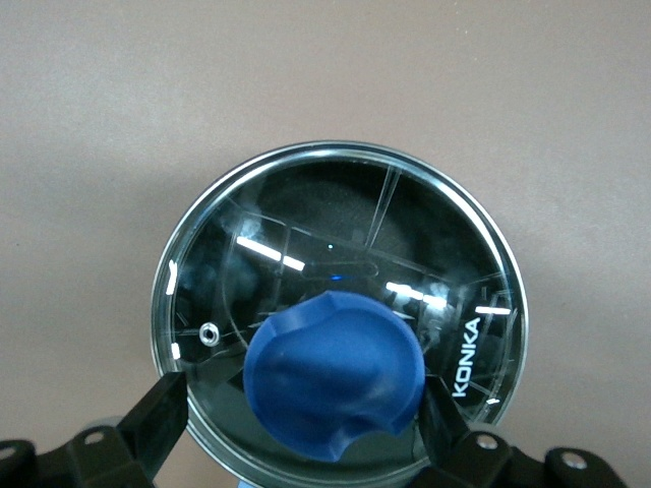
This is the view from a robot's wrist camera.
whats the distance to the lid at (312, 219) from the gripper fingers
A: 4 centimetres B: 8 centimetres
B
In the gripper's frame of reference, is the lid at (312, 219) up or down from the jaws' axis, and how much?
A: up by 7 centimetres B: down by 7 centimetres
A
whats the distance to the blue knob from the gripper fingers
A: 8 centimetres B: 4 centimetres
B
